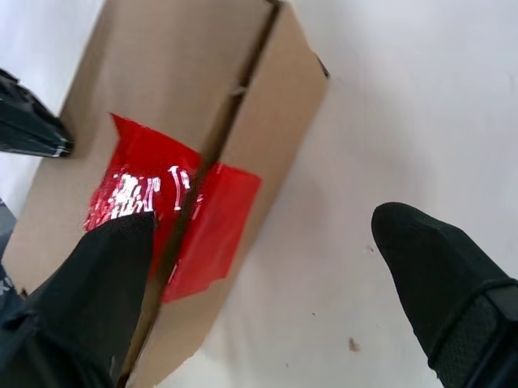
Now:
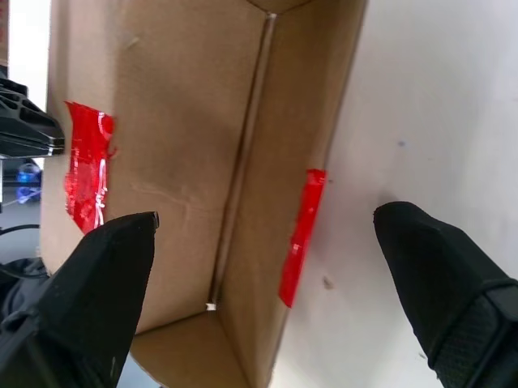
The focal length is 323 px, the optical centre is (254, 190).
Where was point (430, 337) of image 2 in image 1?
on the gripper
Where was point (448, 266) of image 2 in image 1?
on the gripper
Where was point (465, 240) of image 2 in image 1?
on the gripper
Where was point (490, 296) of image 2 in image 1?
on the gripper
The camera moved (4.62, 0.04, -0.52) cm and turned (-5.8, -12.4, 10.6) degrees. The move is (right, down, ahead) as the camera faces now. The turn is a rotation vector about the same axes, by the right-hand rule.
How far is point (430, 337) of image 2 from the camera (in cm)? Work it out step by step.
In image 1: it moves with the camera, so can't triangulate
Depth by eye: about 7.2 cm
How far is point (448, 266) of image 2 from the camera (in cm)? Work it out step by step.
In image 1: it moves with the camera, so can't triangulate
Depth by eye: about 6.7 cm
